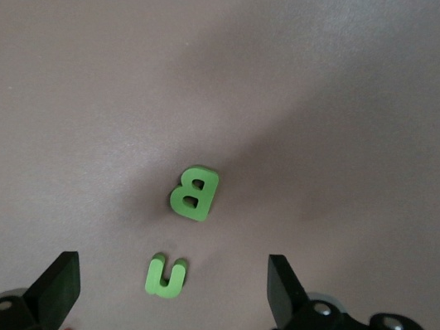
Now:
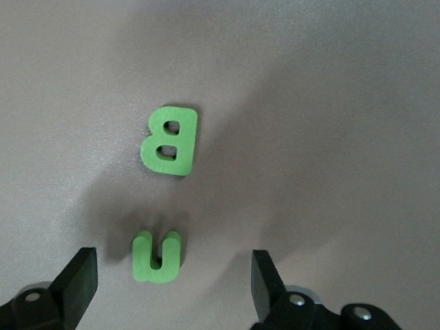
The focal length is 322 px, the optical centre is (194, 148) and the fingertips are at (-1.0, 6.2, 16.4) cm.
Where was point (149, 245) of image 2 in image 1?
[162, 266]
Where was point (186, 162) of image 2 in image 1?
[203, 212]
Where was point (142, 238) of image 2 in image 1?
[158, 260]
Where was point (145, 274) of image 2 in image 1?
[154, 288]
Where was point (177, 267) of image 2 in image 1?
[180, 286]
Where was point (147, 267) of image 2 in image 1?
[157, 284]
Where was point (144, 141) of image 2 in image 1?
[175, 189]
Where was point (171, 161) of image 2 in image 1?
[192, 208]
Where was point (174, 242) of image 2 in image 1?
[181, 268]
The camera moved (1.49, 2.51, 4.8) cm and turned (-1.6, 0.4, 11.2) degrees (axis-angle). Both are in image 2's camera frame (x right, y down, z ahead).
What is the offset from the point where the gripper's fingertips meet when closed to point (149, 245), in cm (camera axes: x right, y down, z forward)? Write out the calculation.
Same point in image 1: (162, 266)
Lens distortion: small
With the camera's turn undone = (162, 266) rotated by (1.6, -0.4, -11.2) degrees = (183, 260)
Disparity in x = 183 - 149 = 34 px
Pixels from centre = 183 - 194 = -11 px
Depth = (focal length * move right - pixels from centre * move ahead) / disparity = (322 * 1.49 - (-11) * 4.8) / 34 = (479.78 - (-52.8)) / 34 = 532.58 / 34 = 15.7 cm
Right of the camera = (x - centre x) * depth / focal length = (149 - 194) * 15.7 / 322 = -2.2 cm
Down from the camera = (y - centre y) * depth / focal length = (245 - 148) * 15.7 / 322 = 4.7 cm
Offset = (right, down, depth) - fingertips = (-2.2, 4.7, 15.7) - (-1.0, 6.2, 16.4) = (-1.2, -1.5, -0.7) cm
Between the fingers? maybe
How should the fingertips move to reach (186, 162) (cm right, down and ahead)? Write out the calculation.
Same point in image 1: (203, 212)
Lens distortion: small
With the camera's turn undone = (203, 212) rotated by (1.6, -0.4, -11.2) degrees = (212, 200)
Disparity in y = 200 - 162 = 38 px
Pixels from centre = 200 - 148 = 52 px
Depth = (focal length * move down - pixels from centre * move ahead) / disparity = (322 * 2.51 - 52 * 4.8) / 38 = (808.22 - 249.6) / 38 = 558.62 / 38 = 14.7 cm
Right of the camera = (x - centre x) * depth / focal length = (186 - 194) * 14.7 / 322 = -0.4 cm
Down from the camera = (y - centre y) * depth / focal length = (162 - 148) * 14.7 / 322 = 0.6 cm
Offset = (right, down, depth) - fingertips = (-0.4, 0.6, 14.7) - (-1.0, 6.2, 16.4) = (0.6, -5.6, -1.7) cm
Between the fingers? no
